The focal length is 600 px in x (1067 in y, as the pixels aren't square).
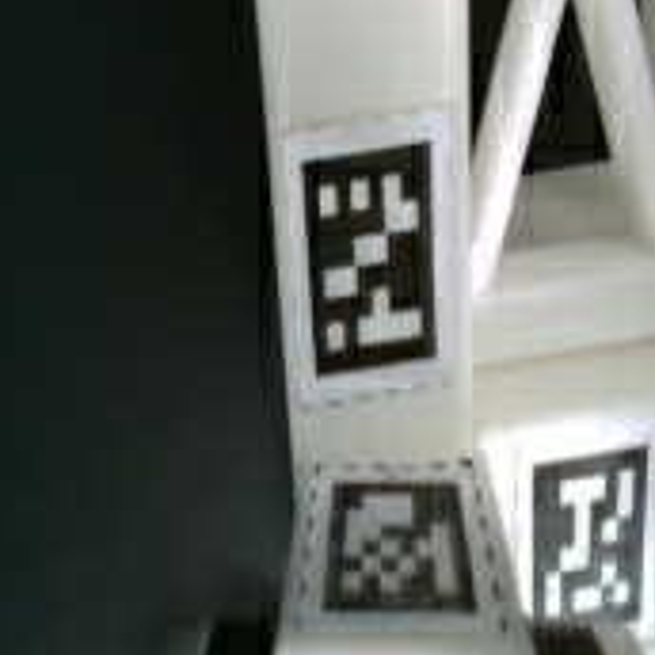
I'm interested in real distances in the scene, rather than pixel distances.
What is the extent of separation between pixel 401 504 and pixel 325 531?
0.038 ft

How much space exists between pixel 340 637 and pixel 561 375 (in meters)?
0.055

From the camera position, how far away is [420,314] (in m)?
0.096

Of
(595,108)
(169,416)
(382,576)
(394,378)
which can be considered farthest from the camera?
(169,416)

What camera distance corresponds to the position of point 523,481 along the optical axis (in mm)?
103

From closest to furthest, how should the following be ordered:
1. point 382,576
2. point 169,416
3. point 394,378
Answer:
point 382,576 < point 394,378 < point 169,416

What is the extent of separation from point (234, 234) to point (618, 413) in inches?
5.04

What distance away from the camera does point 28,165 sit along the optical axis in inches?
7.58

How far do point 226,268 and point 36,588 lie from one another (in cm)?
9.9

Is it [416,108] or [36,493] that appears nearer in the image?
[416,108]

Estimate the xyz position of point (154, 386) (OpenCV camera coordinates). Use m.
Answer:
(-0.059, 0.011, 0.207)

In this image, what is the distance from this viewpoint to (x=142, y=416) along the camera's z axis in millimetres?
210

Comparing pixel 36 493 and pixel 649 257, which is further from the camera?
pixel 36 493

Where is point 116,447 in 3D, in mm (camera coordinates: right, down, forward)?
(-73, 23, 212)

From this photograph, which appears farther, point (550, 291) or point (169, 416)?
point (169, 416)

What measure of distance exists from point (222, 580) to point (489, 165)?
155mm

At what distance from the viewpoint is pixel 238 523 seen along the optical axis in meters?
0.218

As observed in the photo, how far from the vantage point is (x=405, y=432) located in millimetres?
100

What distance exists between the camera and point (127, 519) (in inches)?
8.55

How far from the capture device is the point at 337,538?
8.1cm

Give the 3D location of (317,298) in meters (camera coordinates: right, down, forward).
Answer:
(-0.001, -0.003, 0.095)

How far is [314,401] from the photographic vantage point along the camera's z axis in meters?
0.099

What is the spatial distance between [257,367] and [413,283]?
0.118m
